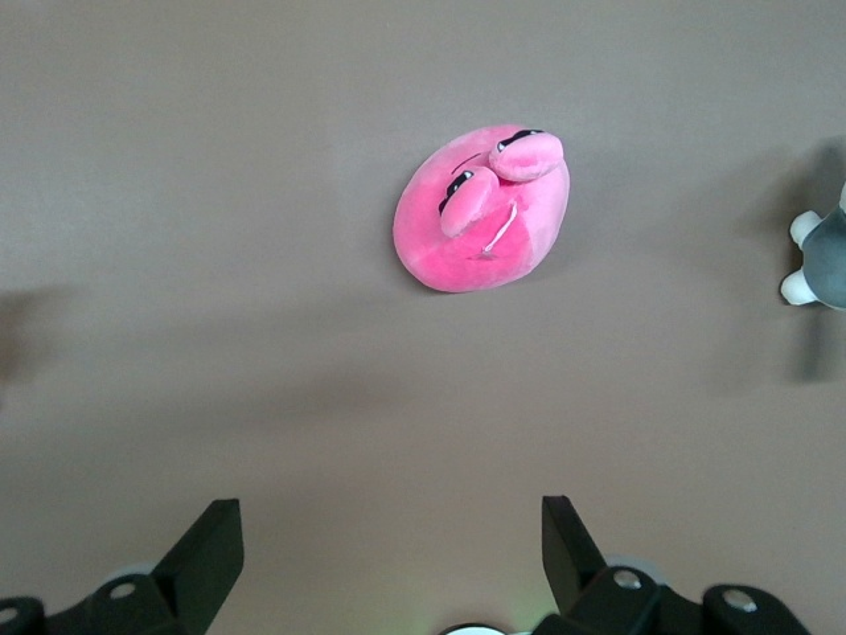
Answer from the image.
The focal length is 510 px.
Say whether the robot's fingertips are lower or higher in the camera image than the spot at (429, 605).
Higher
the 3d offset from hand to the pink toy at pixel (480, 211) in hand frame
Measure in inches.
Right by 2.3 inches, then up by 4.7 inches, then forward by 11.0 inches
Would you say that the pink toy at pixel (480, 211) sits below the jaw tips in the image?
No
